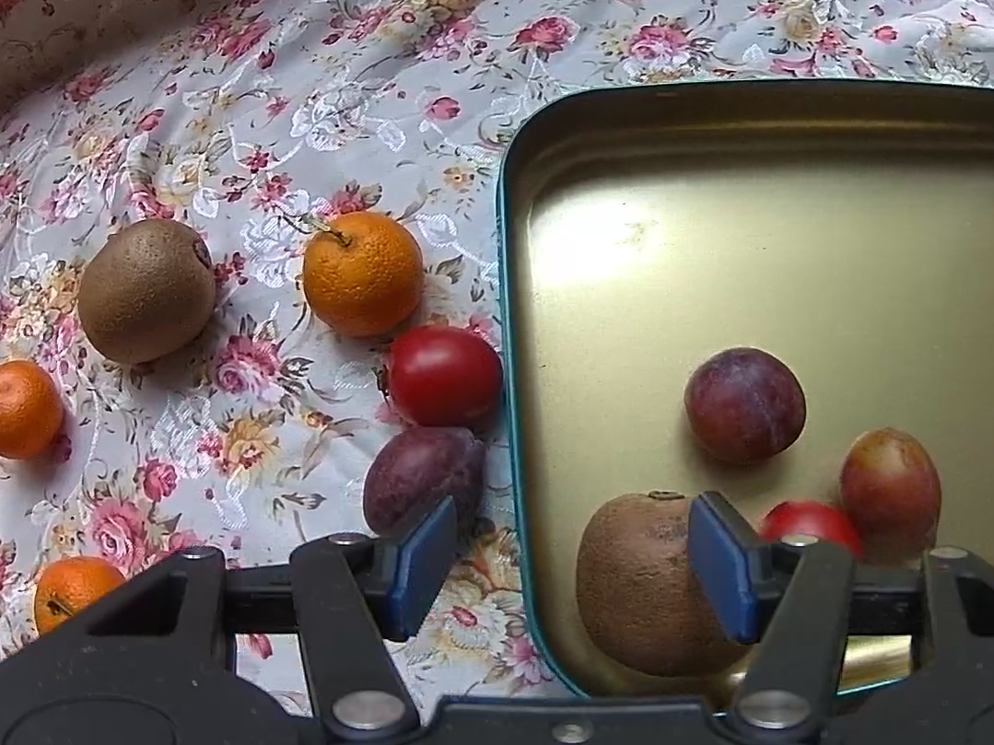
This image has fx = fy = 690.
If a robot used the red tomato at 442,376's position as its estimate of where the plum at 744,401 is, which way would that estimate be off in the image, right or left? left
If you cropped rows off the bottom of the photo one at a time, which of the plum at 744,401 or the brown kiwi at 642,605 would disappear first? the brown kiwi
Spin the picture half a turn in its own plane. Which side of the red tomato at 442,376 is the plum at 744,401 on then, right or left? left
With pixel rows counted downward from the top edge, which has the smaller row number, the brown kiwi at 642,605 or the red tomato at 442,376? the red tomato
